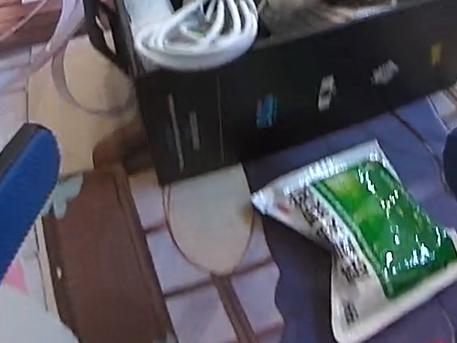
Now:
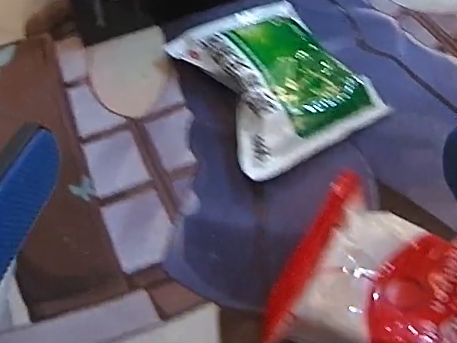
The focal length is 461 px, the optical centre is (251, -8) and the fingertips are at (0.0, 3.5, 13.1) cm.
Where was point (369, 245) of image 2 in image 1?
out of view
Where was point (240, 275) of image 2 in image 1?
out of view
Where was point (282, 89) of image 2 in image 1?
[372, 250]
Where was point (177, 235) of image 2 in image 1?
out of view
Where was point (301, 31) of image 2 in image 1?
[390, 179]
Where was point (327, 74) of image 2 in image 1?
[416, 229]
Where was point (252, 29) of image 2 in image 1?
[342, 179]
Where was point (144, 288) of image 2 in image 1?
out of view
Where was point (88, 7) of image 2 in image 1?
[171, 155]
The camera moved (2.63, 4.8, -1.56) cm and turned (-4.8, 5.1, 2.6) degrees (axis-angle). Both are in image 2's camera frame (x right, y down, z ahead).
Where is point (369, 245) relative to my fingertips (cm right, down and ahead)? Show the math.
In image 1: out of view, so can't triangulate
Depth ≈ 11.1 cm
Right of the camera ≈ 3.3 cm
Down from the camera ≈ 7.0 cm
From the fingertips = (right, down, depth) - fingertips = (3.3, 7.0, 11.1) - (0.0, 3.5, 13.1) = (3.3, 3.5, -2.0) cm
Between the fingers? no
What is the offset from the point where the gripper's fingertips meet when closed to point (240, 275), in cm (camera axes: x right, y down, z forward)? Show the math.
In image 1: out of view, so can't triangulate
Depth ≈ 13.5 cm
Right of the camera ≈ -0.4 cm
Down from the camera ≈ 9.6 cm
From the fingertips = (right, down, depth) - fingertips = (-0.4, 9.6, 13.5) - (0.0, 3.5, 13.1) = (-0.4, 6.1, 0.4) cm
Between the fingers? no
